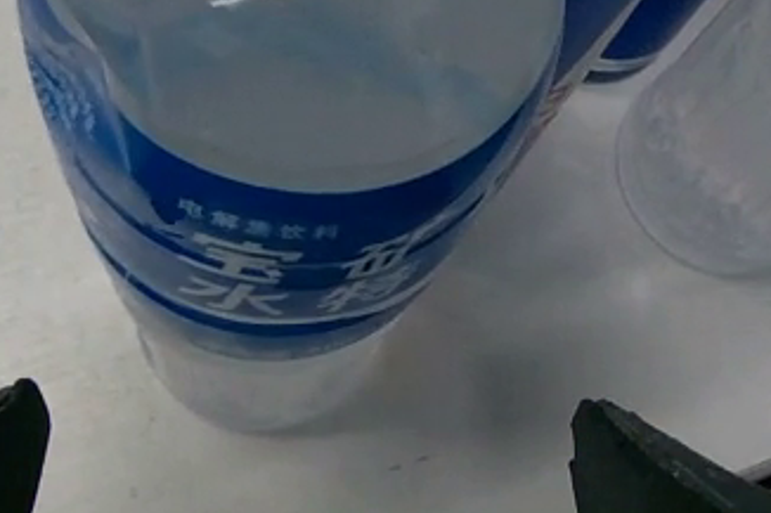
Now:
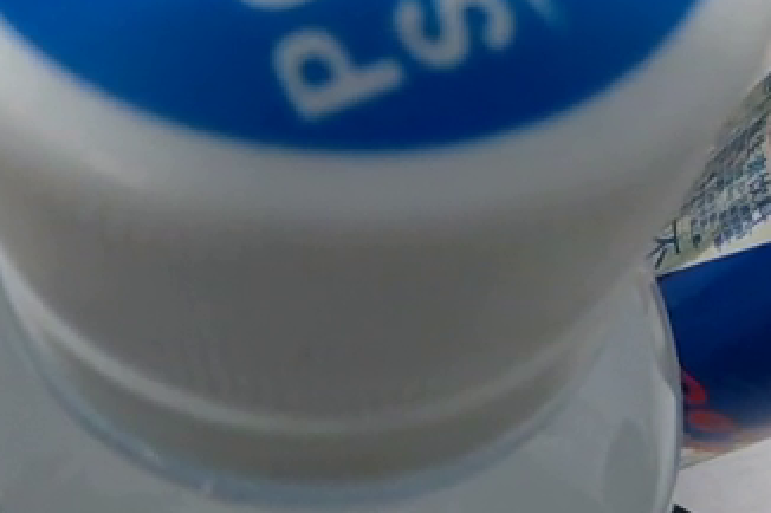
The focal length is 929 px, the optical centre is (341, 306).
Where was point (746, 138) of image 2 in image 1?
out of view
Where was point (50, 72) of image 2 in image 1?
out of view
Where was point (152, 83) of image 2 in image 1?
out of view
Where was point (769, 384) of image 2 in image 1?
hidden
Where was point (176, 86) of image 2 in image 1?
out of view
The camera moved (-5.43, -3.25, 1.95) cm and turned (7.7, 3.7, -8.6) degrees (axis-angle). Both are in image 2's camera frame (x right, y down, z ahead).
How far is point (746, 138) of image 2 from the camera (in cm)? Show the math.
Match in image 1: out of view, so can't triangulate
Depth ≈ 14.5 cm
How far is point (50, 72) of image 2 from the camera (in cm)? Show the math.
Match in image 1: out of view, so can't triangulate
Depth ≈ 4.9 cm
